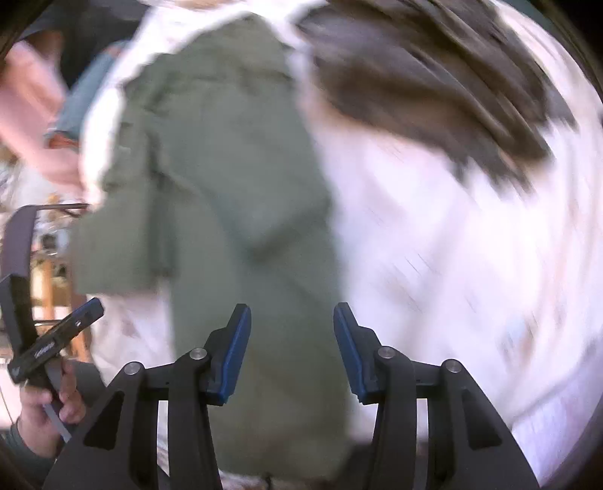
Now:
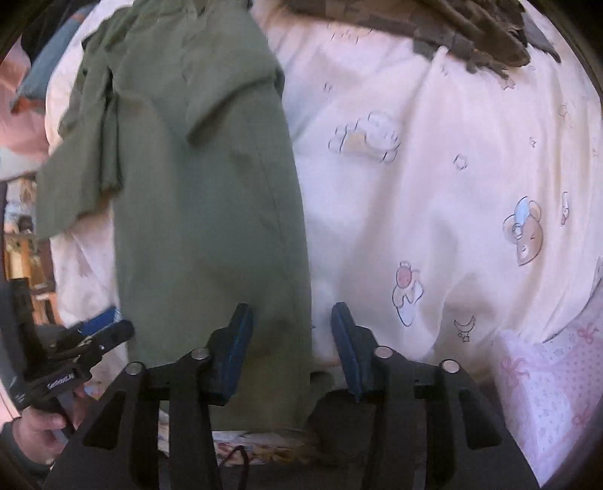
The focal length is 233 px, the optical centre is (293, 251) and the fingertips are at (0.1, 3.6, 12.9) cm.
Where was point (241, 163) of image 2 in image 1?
[300, 293]
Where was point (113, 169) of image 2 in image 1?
[165, 251]
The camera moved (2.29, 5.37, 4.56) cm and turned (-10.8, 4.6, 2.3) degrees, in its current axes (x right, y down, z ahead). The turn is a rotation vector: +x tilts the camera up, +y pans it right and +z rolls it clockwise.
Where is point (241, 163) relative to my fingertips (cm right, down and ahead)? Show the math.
Match in image 1: (300, 293)
Lens distortion: too large to triangulate
Estimated depth ≈ 15.7 cm
Right of the camera ≈ -3.7 cm
Down from the camera ≈ -6.4 cm
Offset = (right, down, depth) − fingertips = (-3.7, -6.4, 15.7) − (0.1, 3.6, 12.9) = (-3.8, -10.0, 2.8) cm
If I closed now, would that point be between the fingertips? no
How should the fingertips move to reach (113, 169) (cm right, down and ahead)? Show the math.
Match in image 1: (165, 251)
Lens distortion: too large to triangulate
Estimated depth ≈ 20.1 cm
Right of the camera ≈ -21.3 cm
Down from the camera ≈ -9.7 cm
Offset = (right, down, depth) − fingertips = (-21.3, -9.7, 20.1) − (0.1, 3.6, 12.9) = (-21.4, -13.3, 7.2) cm
If I closed now, would that point be between the fingertips? no
